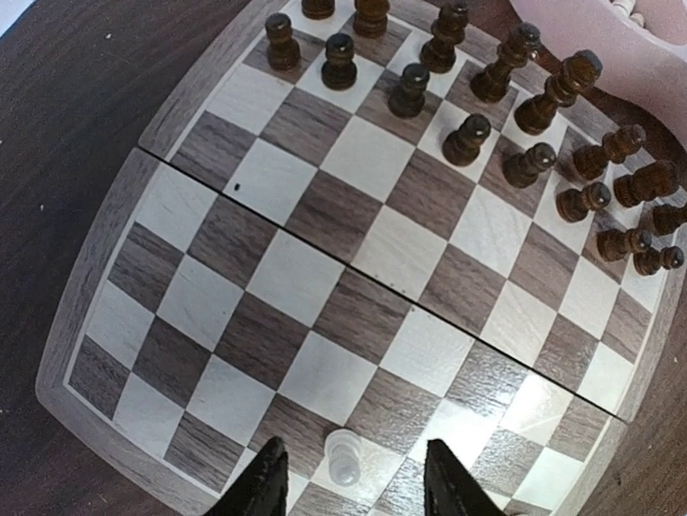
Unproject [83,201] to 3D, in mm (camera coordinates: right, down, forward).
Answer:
(-154, -38, 165)

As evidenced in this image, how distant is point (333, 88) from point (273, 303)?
96 mm

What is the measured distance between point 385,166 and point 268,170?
0.05m

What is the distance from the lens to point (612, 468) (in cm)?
16.6

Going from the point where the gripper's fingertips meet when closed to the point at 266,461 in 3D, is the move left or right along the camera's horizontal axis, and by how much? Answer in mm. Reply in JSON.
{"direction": "left", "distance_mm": 22}

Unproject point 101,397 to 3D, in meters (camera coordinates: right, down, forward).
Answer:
(-0.119, 0.060, 0.135)

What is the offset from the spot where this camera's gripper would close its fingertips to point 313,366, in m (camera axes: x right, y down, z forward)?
(-0.017, -0.014, 0.047)

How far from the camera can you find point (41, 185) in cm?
16.4

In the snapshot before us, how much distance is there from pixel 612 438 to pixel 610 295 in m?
0.08

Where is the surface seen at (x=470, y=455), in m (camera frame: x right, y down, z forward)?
(0.052, 0.082, 0.139)

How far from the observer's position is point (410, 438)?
13.9 cm

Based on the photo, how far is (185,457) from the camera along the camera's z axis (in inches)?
5.31

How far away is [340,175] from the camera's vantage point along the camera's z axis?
0.476 feet

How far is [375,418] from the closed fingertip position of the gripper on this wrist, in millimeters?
47

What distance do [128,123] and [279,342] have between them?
153 mm

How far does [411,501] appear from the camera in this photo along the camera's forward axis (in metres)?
0.14

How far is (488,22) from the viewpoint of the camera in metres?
0.18

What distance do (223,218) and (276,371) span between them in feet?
0.22

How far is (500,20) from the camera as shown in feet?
0.60

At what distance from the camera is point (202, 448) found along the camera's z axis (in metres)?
0.14

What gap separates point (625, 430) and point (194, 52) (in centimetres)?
32.2

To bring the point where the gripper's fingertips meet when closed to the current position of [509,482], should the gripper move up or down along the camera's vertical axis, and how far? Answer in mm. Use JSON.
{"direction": "down", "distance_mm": 47}
